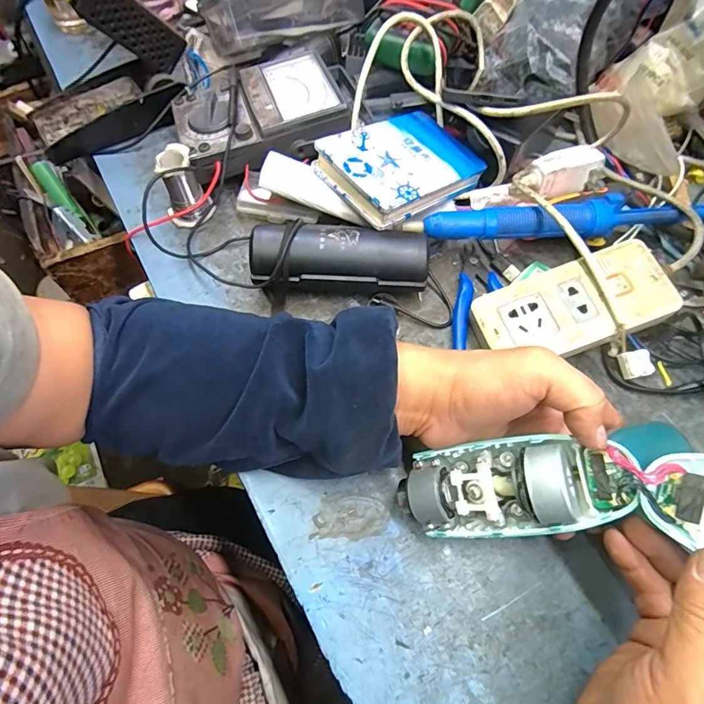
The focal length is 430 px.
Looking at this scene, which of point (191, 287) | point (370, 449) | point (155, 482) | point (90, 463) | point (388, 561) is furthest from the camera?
point (90, 463)

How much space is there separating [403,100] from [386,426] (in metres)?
0.41

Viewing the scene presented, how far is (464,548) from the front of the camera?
308 millimetres

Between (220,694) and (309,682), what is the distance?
25.0cm

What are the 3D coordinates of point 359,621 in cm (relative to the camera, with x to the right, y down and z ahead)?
(0.5, 17.8, 28.6)

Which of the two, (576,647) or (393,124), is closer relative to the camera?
(576,647)

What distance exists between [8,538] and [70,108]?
1.541ft

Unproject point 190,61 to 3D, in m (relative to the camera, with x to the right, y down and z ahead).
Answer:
(-0.176, -0.316, 0.469)

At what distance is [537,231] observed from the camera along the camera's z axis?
15.23 inches

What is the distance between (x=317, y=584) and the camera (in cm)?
29.4

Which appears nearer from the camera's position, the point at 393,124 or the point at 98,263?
the point at 393,124

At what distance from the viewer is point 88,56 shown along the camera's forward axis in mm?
541

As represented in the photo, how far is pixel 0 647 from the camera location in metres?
0.17

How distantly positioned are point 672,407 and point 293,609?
18.13 inches

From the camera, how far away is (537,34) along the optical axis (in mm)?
471

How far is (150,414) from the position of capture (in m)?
0.28

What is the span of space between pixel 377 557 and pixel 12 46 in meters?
0.94

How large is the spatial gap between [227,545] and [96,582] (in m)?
0.27

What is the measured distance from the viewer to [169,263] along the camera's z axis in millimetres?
408

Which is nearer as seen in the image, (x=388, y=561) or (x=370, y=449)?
(x=370, y=449)

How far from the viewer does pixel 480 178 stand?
1.414 feet

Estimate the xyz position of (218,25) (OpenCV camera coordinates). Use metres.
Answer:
(-0.150, -0.367, 0.486)

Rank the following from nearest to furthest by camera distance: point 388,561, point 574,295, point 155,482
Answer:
point 388,561 < point 574,295 < point 155,482
